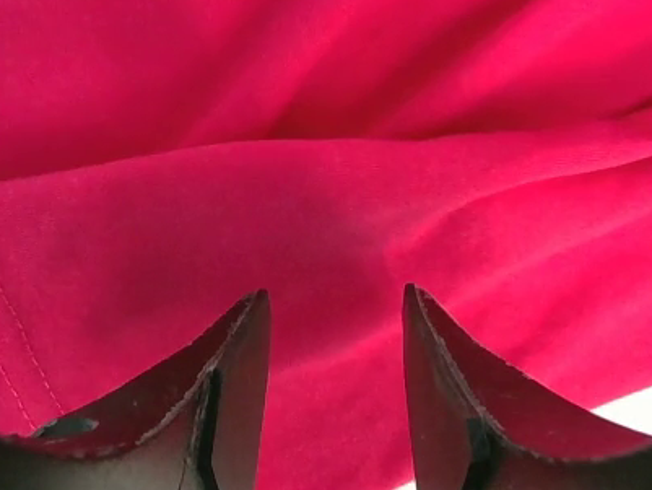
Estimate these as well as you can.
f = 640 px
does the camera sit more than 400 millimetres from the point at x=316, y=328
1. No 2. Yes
1
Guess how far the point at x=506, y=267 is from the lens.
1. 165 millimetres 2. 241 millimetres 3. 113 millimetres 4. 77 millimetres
1
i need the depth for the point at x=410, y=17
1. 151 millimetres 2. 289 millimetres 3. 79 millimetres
1
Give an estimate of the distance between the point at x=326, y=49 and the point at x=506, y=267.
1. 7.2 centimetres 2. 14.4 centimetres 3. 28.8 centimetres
1
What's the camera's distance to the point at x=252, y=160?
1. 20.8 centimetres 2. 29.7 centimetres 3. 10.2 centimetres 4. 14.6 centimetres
4
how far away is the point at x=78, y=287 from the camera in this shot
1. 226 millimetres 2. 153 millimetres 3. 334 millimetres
2
